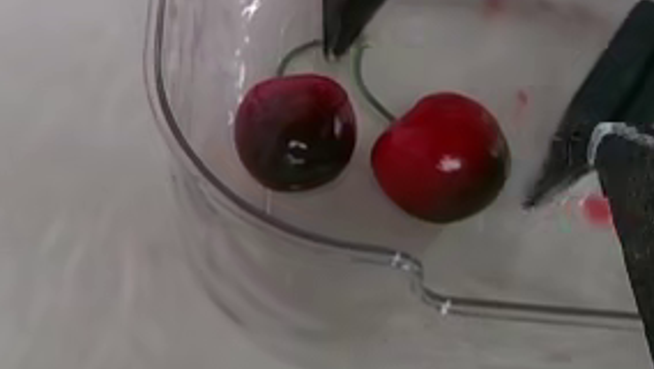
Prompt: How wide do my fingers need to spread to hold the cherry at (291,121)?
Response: 1.2 inches

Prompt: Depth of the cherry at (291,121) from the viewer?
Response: 8.7 inches

